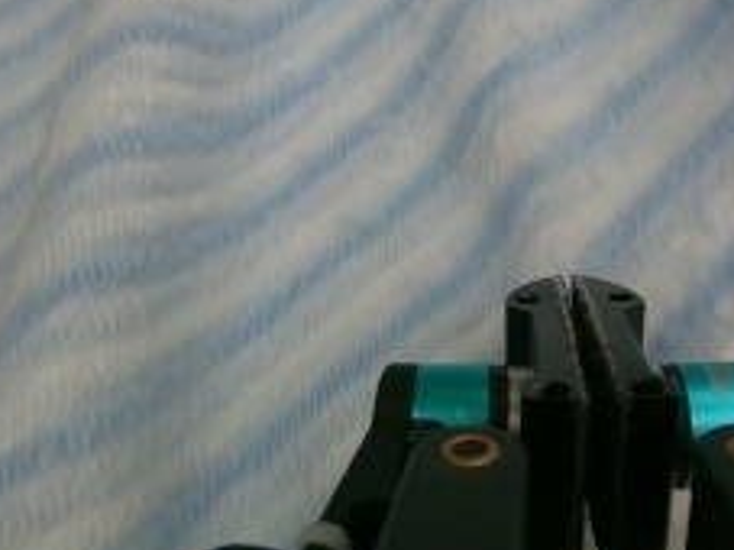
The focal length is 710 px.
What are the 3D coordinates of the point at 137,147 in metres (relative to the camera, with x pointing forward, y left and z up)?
(0.156, 0.046, 0.026)

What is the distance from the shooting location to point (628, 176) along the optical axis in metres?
0.12

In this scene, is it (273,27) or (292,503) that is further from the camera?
(273,27)

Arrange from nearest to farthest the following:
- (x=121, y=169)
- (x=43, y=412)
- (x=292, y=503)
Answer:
1. (x=292, y=503)
2. (x=43, y=412)
3. (x=121, y=169)

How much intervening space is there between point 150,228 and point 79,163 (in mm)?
23

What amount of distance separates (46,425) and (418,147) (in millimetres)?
82

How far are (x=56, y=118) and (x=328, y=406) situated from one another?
3.66 inches

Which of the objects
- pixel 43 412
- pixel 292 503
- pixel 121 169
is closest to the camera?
pixel 292 503

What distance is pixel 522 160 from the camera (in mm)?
131

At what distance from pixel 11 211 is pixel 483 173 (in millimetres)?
96

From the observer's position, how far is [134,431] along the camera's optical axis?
125 mm

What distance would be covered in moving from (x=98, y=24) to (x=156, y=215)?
0.06 m

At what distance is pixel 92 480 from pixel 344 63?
94mm

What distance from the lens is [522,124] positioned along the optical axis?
0.443ft

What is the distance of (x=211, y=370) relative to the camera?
0.13 metres

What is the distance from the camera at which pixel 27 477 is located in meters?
0.13

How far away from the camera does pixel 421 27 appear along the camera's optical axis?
155mm

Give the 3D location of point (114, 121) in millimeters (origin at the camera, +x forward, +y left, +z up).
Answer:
(158, 51, 31)

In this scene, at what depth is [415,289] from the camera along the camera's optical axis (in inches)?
4.88

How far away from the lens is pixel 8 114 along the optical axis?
0.563ft

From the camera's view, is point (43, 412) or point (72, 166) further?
point (72, 166)

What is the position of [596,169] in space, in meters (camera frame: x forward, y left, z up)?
(0.126, -0.042, 0.020)

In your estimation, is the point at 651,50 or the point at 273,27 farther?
the point at 273,27
